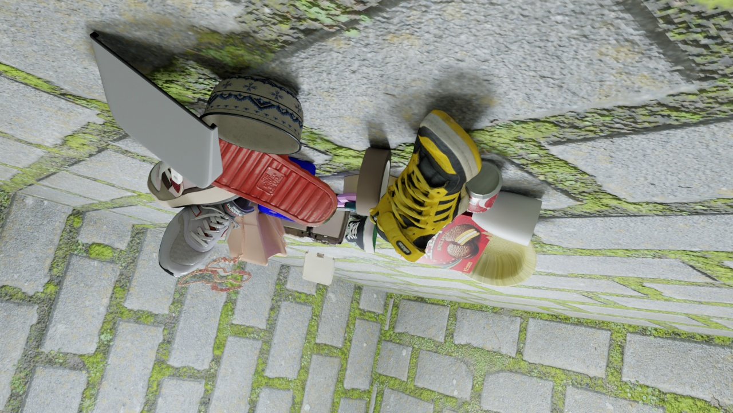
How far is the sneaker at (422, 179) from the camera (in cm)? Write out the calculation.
Edge pixels: (464, 130), (395, 250)
Actual size parallel to the image plane ≈ 16.2 cm
Size in the image = √((464 − 395)² + (250 − 130)²) = 138 px
Focal length ≈ 530 px
Depth = focal length × actual size / size in the image = 530 × 16.2 / 138 = 62.2 cm
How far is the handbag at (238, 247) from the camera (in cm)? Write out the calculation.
Edge pixels: (182, 286), (277, 217)
Actual size parallel to the image plane ≈ 21.7 cm
Size in the image = √((277 − 182)² + (286 − 217)²) = 117 px
Depth = focal length × actual size / size in the image = 530 × 21.7 / 117 = 98.3 cm
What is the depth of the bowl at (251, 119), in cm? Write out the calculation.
Edge pixels: (200, 115), (303, 115)
Actual size parallel to the image plane ≈ 11.6 cm
Size in the image = 303 − 200 = 103 px
Depth = focal length × actual size / size in the image = 530 × 11.6 / 103 = 59.7 cm
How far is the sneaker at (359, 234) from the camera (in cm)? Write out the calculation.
Edge pixels: (367, 215), (367, 253)
Actual size parallel to the image plane ≈ 8.4 cm
Size in the image = 253 − 215 = 38 px
Depth = focal length × actual size / size in the image = 530 × 8.4 / 38 = 117.2 cm
